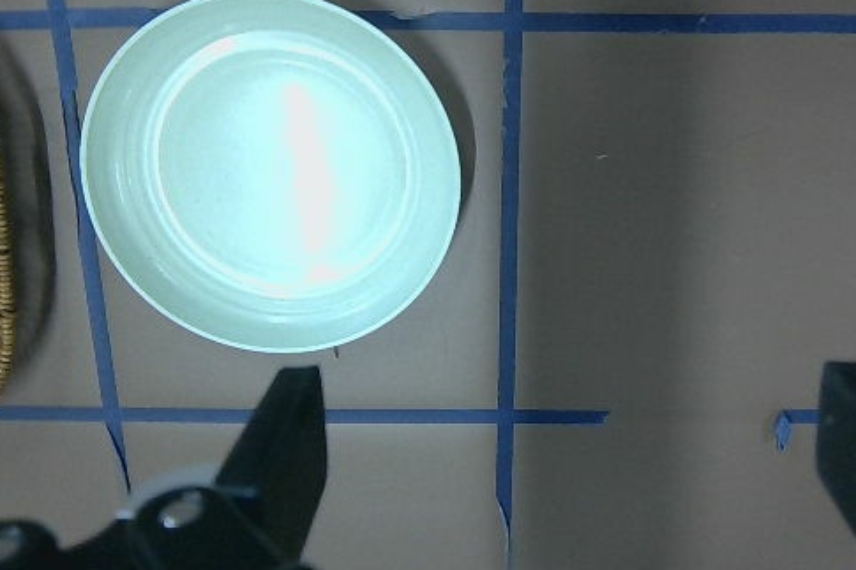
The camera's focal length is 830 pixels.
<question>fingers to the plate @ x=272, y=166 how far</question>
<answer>~0.328 m</answer>
